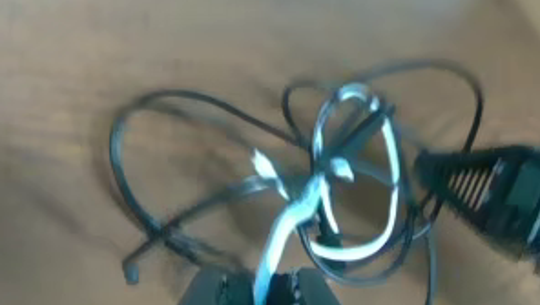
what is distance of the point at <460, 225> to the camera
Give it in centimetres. ~62.5 cm
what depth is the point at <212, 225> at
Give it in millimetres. ~470 mm
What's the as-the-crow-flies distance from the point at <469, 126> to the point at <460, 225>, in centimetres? ~15.9 cm
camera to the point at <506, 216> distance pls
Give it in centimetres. ~34.4 cm
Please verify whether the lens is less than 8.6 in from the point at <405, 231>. no
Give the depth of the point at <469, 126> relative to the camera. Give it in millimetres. ~732 mm
